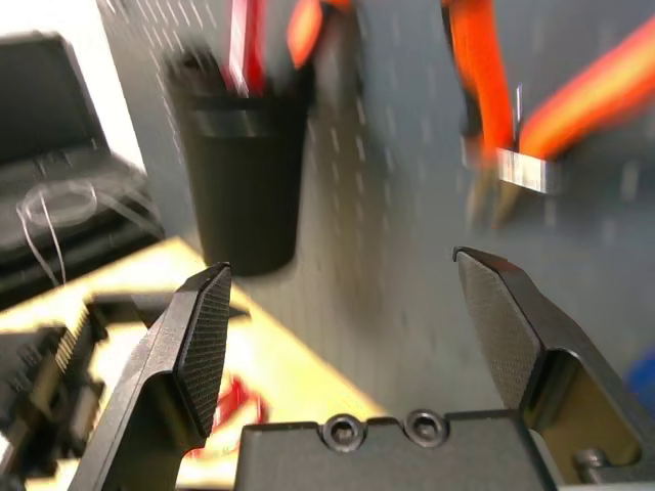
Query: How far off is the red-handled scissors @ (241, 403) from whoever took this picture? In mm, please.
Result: 399 mm
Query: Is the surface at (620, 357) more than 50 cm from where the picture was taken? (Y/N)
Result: N
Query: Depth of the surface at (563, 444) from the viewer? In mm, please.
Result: 81 mm
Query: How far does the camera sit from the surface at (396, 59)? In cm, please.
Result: 21.7 cm
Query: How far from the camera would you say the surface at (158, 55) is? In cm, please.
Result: 42.2 cm
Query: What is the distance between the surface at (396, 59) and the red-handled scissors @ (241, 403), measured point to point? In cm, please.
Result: 33.8 cm
